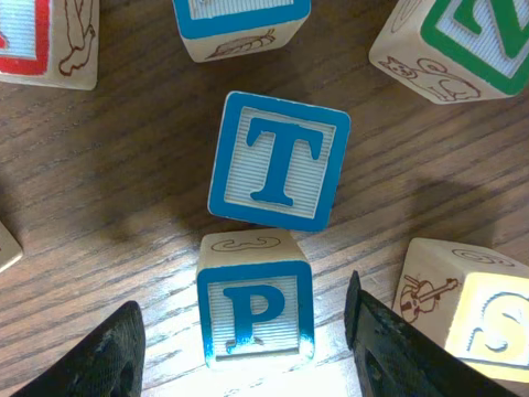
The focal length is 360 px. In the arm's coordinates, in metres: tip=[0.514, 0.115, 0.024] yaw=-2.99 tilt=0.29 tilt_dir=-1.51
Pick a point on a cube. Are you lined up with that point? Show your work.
Cube: pixel (485, 304)
Going straight down, the gripper lands at: (237, 328)
Gap right in the image ≈ 0.067 m
Gap up in the image ≈ 0.007 m
Image right, in the arm's axes = (cos(yaw), sin(yaw)) = (cos(-2.99), sin(-2.99)) = (-0.989, -0.151)
Image up, in the arm's axes = (-sin(yaw), cos(yaw)) = (0.151, -0.989)
Move = gap right × image right + gap up × image up = 0.067 × (-0.989, -0.151) + 0.007 × (0.151, -0.989) = (-0.065, -0.017) m
Goal = tip + move = (0.514, 0.115) + (-0.065, -0.017) = (0.449, 0.098) m
Distance to move = √((-0.065)² + (-0.017)²) = 0.067 m
Lined up (within 0.02 m)? 0.067 ≥ 0.02, so no
